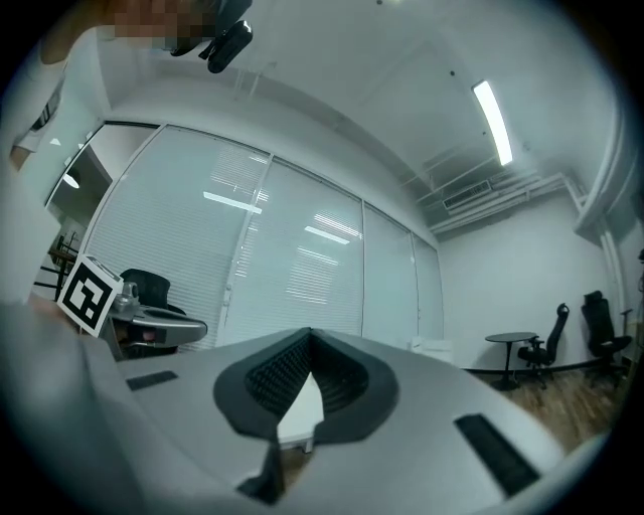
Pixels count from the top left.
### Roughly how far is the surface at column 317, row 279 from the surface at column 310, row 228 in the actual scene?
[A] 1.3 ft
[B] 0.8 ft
A

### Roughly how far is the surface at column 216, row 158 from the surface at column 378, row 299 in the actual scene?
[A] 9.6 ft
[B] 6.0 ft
B

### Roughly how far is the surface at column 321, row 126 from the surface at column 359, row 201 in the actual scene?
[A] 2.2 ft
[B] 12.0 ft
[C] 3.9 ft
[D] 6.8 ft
C

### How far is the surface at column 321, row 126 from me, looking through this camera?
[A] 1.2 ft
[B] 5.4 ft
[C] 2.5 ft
B

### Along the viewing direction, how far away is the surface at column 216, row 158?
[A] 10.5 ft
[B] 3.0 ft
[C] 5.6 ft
B

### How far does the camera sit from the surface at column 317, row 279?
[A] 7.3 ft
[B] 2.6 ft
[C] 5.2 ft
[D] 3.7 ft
D

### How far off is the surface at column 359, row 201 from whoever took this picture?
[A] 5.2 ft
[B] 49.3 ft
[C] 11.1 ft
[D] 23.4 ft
A

